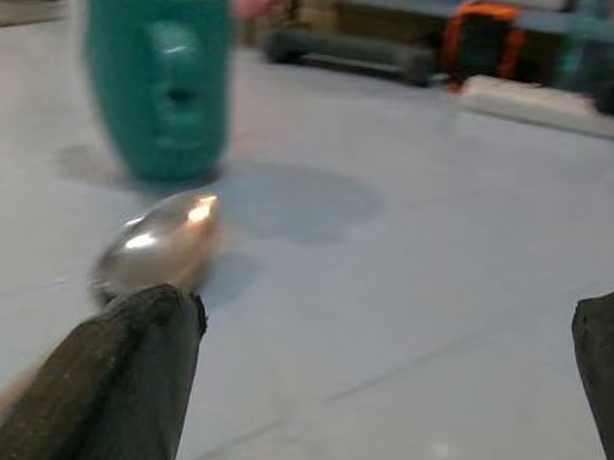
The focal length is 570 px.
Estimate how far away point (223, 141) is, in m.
0.298
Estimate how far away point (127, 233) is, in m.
0.207
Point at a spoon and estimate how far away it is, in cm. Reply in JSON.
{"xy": [161, 240], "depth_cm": 20.6}
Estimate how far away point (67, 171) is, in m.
0.298
